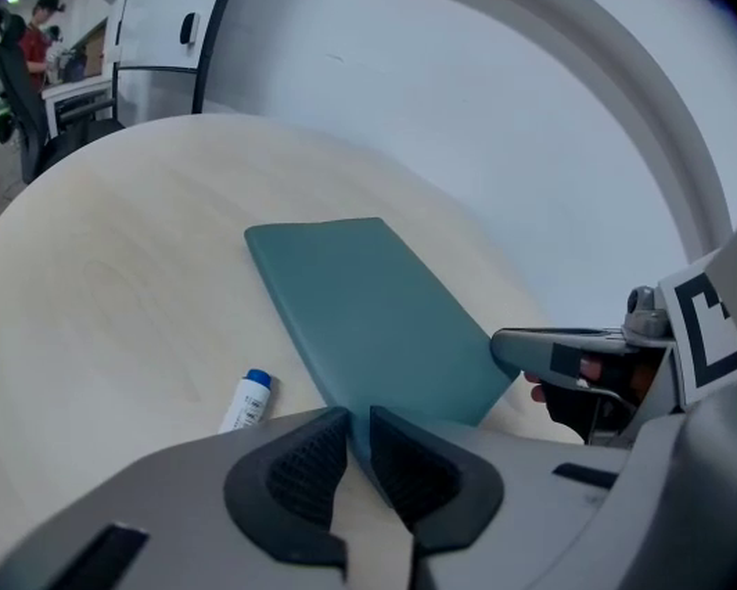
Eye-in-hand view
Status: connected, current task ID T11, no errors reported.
Input: How far is the point at <247, 400> from point <316, 265>? Tell me briefly.
Output: ~0.100 m
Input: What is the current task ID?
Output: The task ID is T11.
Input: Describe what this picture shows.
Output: Two grippers are at a flat teal item on a pale round table, with a marker pen lying nearby and a person in the background.
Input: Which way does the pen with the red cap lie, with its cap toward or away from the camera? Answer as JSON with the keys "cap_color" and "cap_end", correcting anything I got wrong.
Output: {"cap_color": "blue, not red", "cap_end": "away from the camera"}
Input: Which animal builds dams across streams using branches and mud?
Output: Beavers build dams from branches and mud.
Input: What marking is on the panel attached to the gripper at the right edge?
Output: It has a bold black angular pattern on a white background.
